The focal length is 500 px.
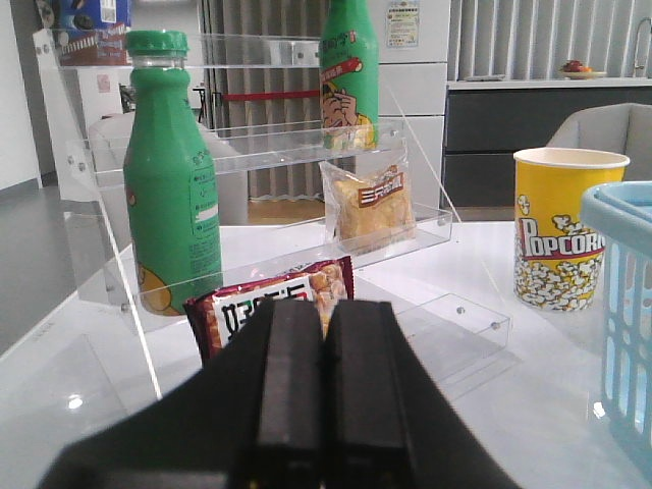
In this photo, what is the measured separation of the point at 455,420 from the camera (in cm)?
7.6

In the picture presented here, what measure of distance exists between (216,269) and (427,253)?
18.37 inches

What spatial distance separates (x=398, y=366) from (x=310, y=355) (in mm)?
16

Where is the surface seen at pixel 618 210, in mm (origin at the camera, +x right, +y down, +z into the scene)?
(190, -7, 328)

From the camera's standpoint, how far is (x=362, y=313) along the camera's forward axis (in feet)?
0.35

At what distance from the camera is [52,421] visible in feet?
1.39

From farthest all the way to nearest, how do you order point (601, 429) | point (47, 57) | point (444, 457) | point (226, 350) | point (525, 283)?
point (525, 283) → point (47, 57) → point (601, 429) → point (226, 350) → point (444, 457)

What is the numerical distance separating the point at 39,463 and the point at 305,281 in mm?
241

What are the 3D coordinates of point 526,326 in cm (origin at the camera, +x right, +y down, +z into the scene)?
(22.3, 11.7, 56.2)

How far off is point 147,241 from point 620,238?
12.68 inches

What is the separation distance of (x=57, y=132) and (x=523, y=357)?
49.7 centimetres

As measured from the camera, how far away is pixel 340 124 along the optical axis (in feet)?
1.78

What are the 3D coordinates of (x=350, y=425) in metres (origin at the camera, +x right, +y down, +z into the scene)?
(0.003, 0.029, 0.072)

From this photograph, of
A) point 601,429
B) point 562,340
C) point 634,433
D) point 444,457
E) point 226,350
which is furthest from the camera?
point 562,340

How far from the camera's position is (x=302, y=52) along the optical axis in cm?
55.9

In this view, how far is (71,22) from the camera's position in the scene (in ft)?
1.42

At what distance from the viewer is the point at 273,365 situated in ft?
0.28

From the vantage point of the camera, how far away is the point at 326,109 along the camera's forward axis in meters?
0.55

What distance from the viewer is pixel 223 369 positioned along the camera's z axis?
0.275 feet

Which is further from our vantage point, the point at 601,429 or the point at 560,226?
the point at 560,226

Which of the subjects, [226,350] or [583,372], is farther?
[583,372]

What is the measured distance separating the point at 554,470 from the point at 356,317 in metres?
0.34

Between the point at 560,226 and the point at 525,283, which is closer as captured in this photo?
the point at 560,226
